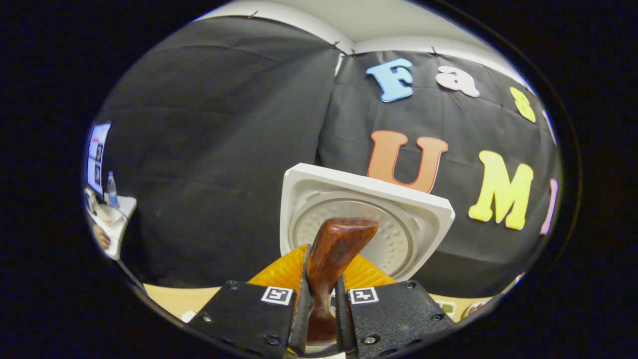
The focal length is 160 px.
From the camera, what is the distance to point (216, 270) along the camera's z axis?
22.54 inches

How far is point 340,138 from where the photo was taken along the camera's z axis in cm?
68.7

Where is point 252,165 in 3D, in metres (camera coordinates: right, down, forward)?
(-0.356, -0.103, 0.775)

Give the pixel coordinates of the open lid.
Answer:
[391,241]

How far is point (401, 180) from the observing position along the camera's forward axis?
1.811 feet

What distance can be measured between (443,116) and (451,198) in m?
0.39

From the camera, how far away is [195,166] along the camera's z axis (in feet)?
1.83

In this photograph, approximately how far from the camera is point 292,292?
64 mm

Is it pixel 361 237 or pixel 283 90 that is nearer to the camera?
pixel 361 237

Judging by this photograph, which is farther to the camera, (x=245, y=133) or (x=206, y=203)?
(x=245, y=133)

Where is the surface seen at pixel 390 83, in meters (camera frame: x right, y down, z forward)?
(0.360, -0.590, 0.616)

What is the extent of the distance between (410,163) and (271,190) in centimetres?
63.2

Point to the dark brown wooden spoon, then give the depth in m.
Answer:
(336, 244), 0.075 m

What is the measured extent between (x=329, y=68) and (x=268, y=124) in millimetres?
592

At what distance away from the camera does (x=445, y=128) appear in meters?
0.47

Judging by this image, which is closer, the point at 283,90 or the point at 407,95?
the point at 407,95

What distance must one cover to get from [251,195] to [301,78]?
861 millimetres

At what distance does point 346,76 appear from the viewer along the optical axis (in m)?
0.73

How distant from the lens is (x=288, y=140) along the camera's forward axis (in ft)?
2.54
